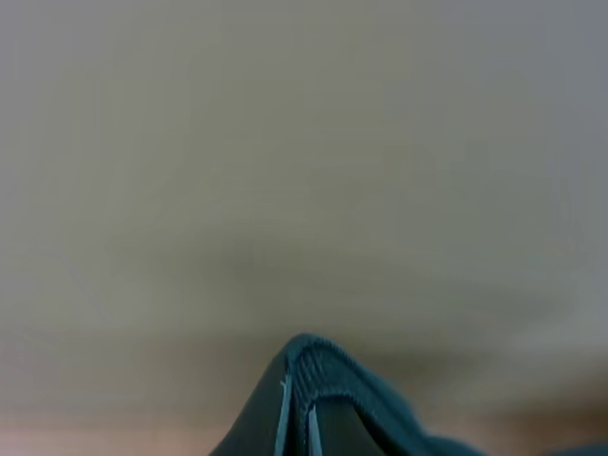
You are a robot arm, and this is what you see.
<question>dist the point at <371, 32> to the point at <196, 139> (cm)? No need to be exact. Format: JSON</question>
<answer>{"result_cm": 11}</answer>
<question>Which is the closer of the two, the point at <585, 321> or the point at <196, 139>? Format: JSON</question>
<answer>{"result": "point at <196, 139>"}</answer>
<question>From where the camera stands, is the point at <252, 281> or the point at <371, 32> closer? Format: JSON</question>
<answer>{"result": "point at <371, 32>"}</answer>
